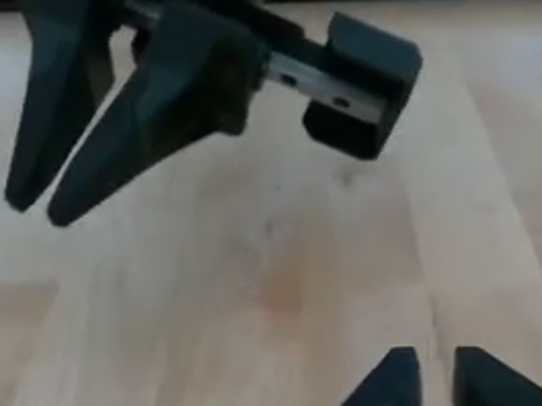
Query: What is the depth value of the spot at pixel (113, 113)? Reply in plain English.
Result: Along the camera's viewing axis, the spot at pixel (113, 113) is 20.9 cm out.
Query: What is the depth value of the spot at pixel (360, 27)? Reply in plain English.
Result: Along the camera's viewing axis, the spot at pixel (360, 27) is 21.2 cm out.
Query: What is the depth value of the spot at pixel (526, 154)? Reply in plain English.
Result: Along the camera's viewing axis, the spot at pixel (526, 154) is 30.9 cm out.
